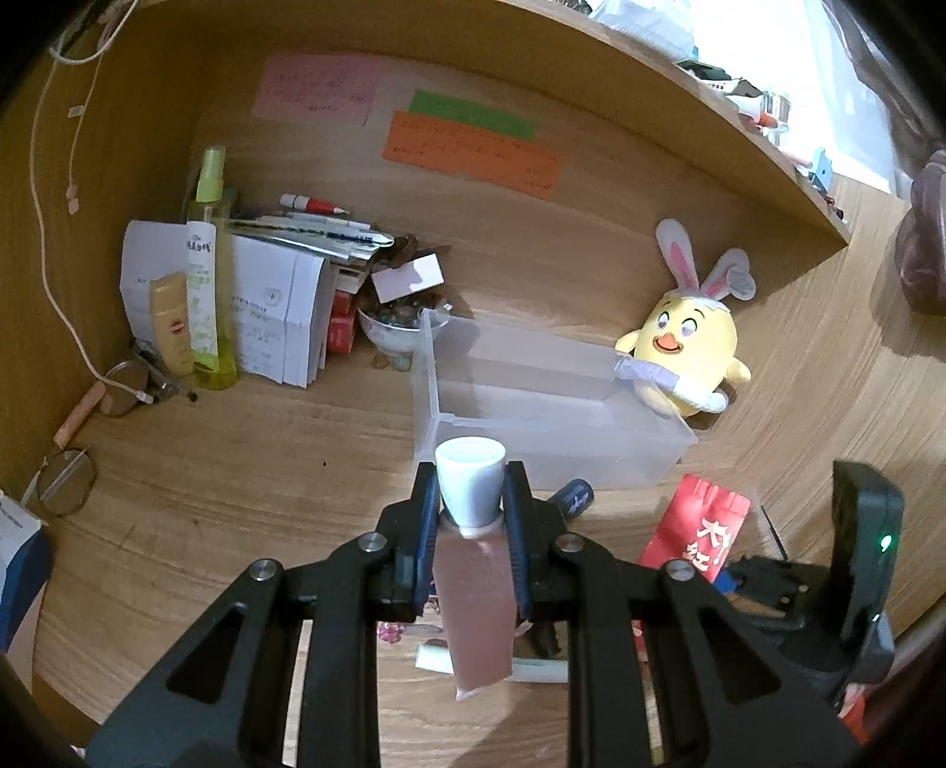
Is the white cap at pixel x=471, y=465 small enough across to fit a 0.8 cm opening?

no

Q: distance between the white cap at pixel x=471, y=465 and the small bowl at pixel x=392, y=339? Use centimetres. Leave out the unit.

29.2

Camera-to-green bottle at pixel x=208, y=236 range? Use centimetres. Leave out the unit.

20.9

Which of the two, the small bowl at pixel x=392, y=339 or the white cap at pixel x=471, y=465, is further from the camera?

small bowl

